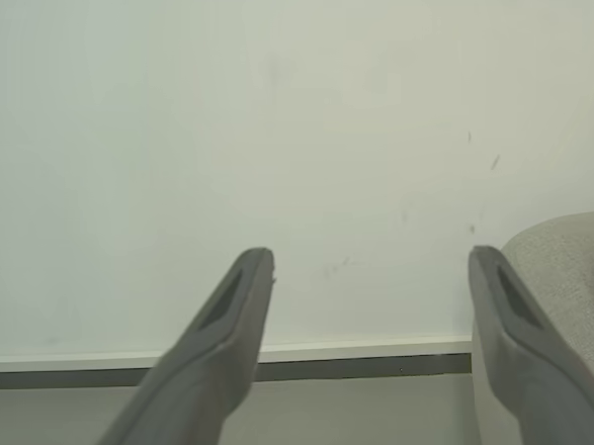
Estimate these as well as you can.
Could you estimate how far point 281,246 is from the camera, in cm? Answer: ~69.9 cm.
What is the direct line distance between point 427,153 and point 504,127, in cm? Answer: ~9.9 cm.
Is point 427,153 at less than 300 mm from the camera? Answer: No.
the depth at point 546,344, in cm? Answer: ~7.7 cm.
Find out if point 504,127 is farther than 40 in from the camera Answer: No.
